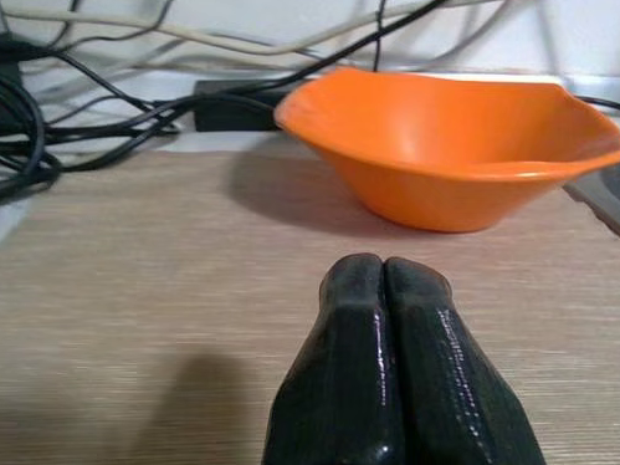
What distance separates the point at [129, 144] from the camera? Measure in centimetres. 35.4 centimetres
what is distance of the point at [465, 21] to the camera
Measure in centimetres. 46.9 centimetres
Determine whether the point at [480, 13] or the point at [449, 382] is closer to the camera. the point at [449, 382]
If I'm looking through this camera, how far away is the point at [65, 260]? Measure in centimetres. 25.2 centimetres
How far away from the viewer does the point at [275, 234] sit? Measure in centimetres. 27.2 centimetres
how far away is the point at [129, 428] from the camera in this shot
Measure in centimetres. 16.1 centimetres
